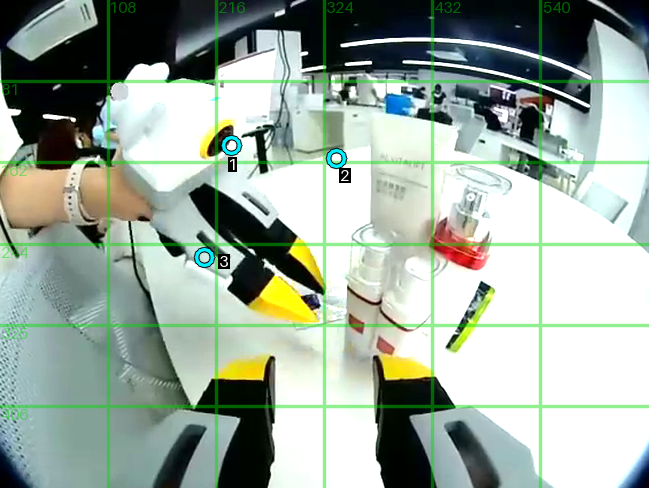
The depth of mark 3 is 0.137 m.
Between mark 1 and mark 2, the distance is 0.665 m.
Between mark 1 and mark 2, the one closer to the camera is mark 1.
